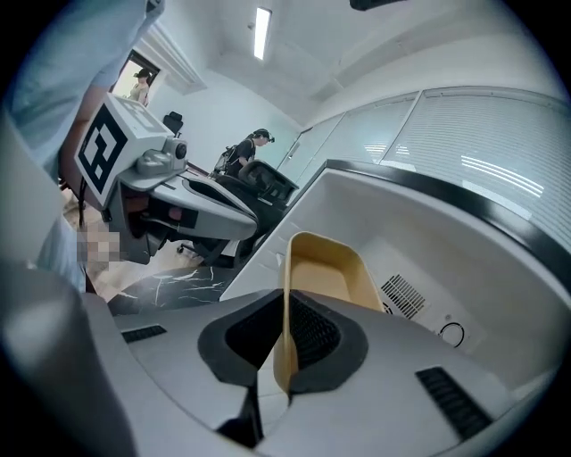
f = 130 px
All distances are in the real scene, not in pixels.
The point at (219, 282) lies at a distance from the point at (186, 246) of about 1.14 m.
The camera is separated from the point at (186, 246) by 1.24 m.
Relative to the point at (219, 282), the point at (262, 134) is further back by 1.13 m.
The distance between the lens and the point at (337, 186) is 0.24 m.
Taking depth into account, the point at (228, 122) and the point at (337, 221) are 3.66 m apart.
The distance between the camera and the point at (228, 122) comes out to 2.57 m.
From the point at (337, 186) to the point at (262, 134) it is 1.81 m.
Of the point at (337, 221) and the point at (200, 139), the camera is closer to the point at (337, 221).
